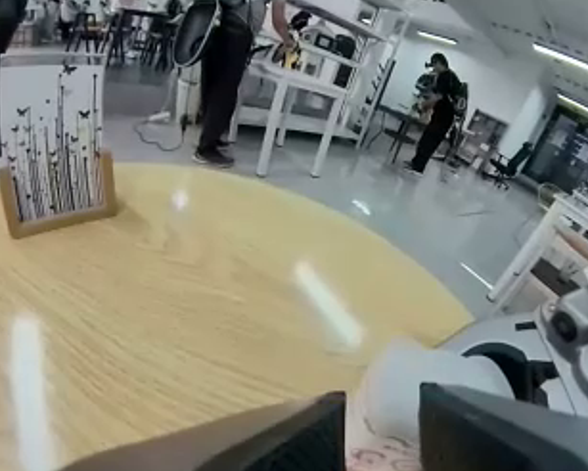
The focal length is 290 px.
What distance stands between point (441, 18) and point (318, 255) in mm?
6013

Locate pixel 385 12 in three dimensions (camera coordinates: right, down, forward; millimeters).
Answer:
(993, -2891, 3076)

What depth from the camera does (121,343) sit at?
0.602 ft

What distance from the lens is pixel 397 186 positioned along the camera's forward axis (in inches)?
114.85

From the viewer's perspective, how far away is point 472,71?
14.190 ft

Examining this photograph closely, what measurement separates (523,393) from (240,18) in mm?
2232

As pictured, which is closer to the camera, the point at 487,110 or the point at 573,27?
the point at 573,27

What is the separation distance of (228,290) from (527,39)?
247.35 inches

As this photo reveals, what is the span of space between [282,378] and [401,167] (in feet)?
12.41

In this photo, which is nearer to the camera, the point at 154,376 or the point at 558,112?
the point at 154,376

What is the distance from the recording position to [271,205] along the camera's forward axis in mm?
377

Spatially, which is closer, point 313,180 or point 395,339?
point 395,339

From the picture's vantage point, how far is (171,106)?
9.520ft

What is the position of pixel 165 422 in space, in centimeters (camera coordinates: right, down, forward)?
(-7.9, 10.3, 15.0)

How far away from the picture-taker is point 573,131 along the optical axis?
11.864 ft

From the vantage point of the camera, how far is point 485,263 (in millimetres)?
2018

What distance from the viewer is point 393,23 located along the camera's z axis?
314.1 centimetres

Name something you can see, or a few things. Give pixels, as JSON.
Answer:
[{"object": "white container", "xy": [414, 391]}]
